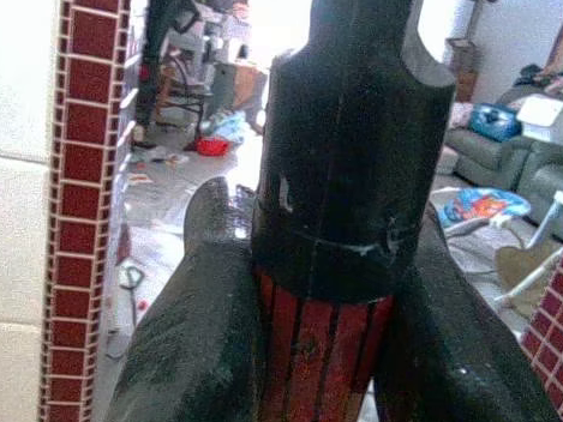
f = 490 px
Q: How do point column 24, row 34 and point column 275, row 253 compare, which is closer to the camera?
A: point column 275, row 253
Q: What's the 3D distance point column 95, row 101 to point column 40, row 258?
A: 194 millimetres
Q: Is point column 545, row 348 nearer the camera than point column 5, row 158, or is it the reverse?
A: point column 5, row 158
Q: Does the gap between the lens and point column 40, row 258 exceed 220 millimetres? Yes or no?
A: yes
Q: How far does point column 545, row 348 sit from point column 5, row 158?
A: 889 millimetres
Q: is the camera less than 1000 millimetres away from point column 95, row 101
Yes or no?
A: yes
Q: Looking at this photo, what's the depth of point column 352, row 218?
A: 59 millimetres
